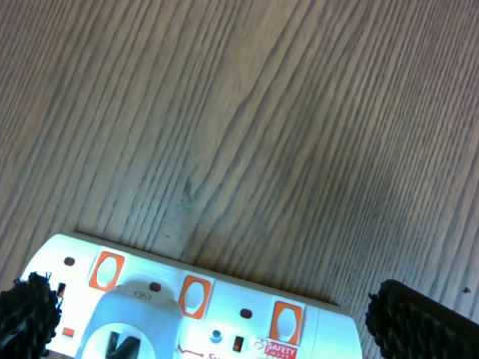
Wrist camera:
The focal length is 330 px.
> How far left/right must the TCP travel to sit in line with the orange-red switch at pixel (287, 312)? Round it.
It's 0.04 m to the right.
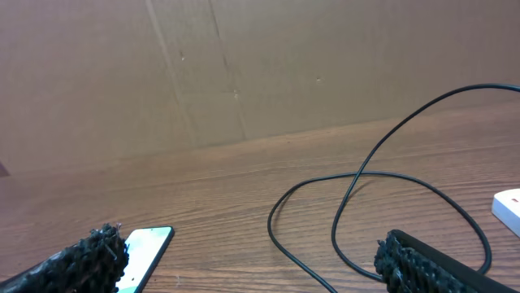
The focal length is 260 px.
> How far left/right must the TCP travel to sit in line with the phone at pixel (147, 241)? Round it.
It's 0.16 m to the left.
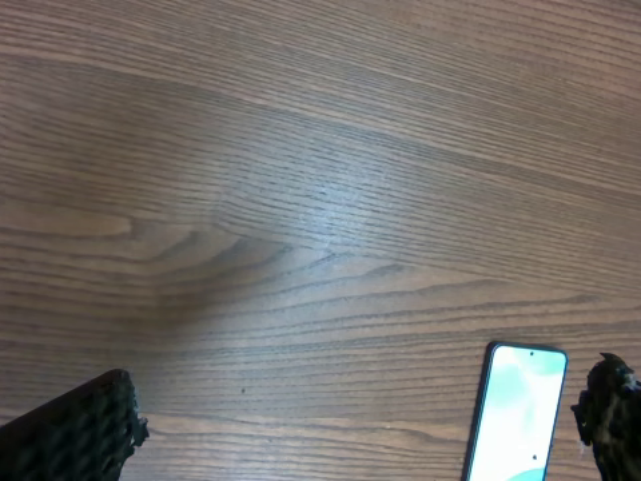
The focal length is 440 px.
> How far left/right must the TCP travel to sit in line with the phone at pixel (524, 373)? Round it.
It's 0.14 m to the right.
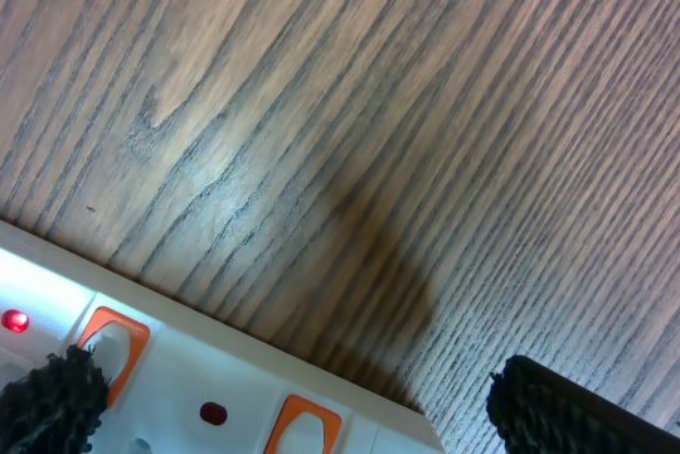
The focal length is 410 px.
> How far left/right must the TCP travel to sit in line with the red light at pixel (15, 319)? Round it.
It's 0.07 m to the left.
